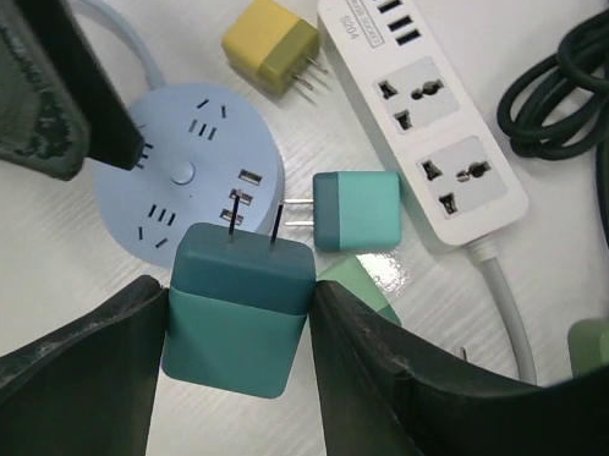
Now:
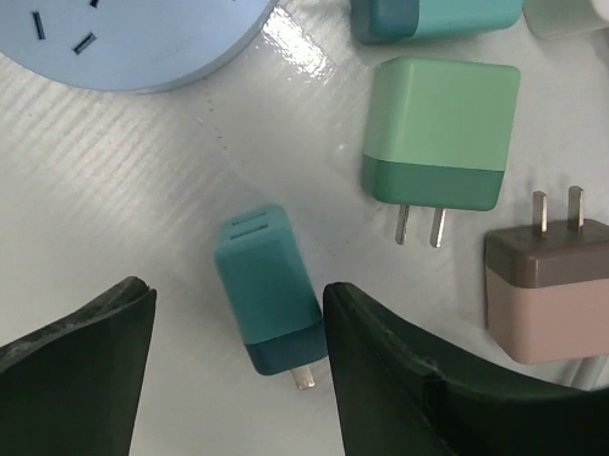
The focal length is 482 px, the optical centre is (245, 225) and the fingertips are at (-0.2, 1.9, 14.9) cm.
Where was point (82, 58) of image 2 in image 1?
[159, 250]
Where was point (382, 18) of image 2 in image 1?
[321, 237]
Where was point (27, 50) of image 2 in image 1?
[133, 244]
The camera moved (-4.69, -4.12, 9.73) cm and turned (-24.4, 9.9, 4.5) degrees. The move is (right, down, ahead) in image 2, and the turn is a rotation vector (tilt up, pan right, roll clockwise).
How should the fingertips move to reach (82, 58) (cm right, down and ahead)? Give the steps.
Match in image 1: (159, 250)
Lens distortion: small
With the camera's turn undone = (159, 250) rotated by (24.4, -9.9, -4.5) degrees = (52, 43)
Shift in x = 52 − 82 = -30 px
Pixels from centre = 52 − 245 = -193 px
Depth = (focal length × move right − pixels from centre × move ahead) / shift = (482 × (-4.69) − (-193) × 9.73) / (-30) = (-2260.58 − (-1877.89)) / (-30) = -382.69 / (-30) = 12.8 cm
Right of the camera = (x − centre x) × depth / focal length = (82 − 245) × 12.8 / 482 = -4.3 cm
Down from the camera = (y − centre y) × depth / focal length = (58 − 225) × 12.8 / 482 = -4.4 cm
Offset = (right, down, depth) − fingertips = (-4.3, -4.4, 12.8) − (-0.2, 1.9, 14.9) = (-4.1, -6.3, -2.1) cm
If I closed now, would that point be between the fingertips? no
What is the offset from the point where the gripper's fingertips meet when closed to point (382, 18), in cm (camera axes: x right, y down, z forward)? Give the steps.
Match in image 1: (321, 237)
Lens distortion: small
With the camera's turn undone = (321, 237) rotated by (24.4, -9.9, -4.5) degrees = (231, 18)
Shift in x = 231 − 382 = -151 px
Pixels from centre = 231 − 245 = -14 px
Depth = (focal length × move right − pixels from centre × move ahead) / shift = (482 × (-4.69) − (-14) × 9.73) / (-151) = (-2260.58 − (-136.22)) / (-151) = -2124.36 / (-151) = 14.1 cm
Right of the camera = (x − centre x) × depth / focal length = (382 − 245) × 14.1 / 482 = 4.0 cm
Down from the camera = (y − centre y) × depth / focal length = (18 − 225) × 14.1 / 482 = -6.1 cm
Offset = (right, down, depth) − fingertips = (4.0, -6.1, 14.1) − (-0.2, 1.9, 14.9) = (4.2, -8.0, -0.8) cm
If I closed now, would that point be between the fingertips? no
